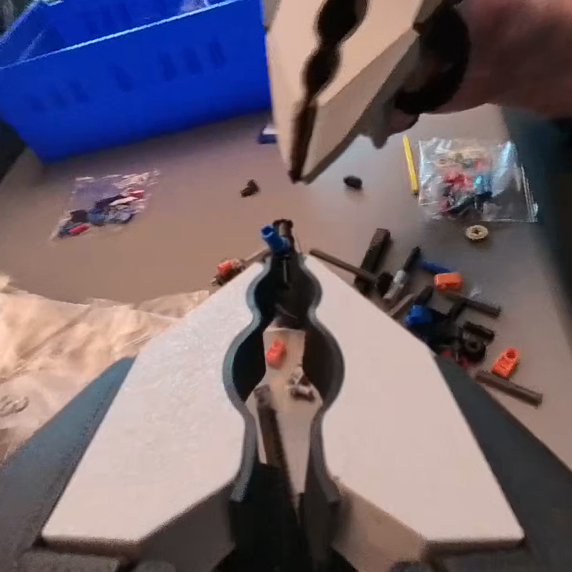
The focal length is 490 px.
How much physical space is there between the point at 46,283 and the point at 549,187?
1.223 ft

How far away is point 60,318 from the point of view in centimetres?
28.4

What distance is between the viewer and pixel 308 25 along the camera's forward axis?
0.625 feet

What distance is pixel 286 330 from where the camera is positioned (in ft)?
0.99

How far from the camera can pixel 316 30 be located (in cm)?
19.2

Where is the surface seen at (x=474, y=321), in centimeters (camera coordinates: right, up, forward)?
(10.5, -2.1, 27.2)

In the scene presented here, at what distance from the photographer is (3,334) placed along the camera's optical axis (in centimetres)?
28.8

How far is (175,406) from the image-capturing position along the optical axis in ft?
0.27

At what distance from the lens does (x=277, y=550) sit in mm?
209

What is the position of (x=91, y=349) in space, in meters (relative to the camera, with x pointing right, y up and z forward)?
(-0.110, -0.036, 0.274)

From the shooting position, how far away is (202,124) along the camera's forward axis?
50.6 cm

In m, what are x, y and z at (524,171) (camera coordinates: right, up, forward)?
(0.163, 0.077, 0.339)

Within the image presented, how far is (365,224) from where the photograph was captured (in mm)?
349
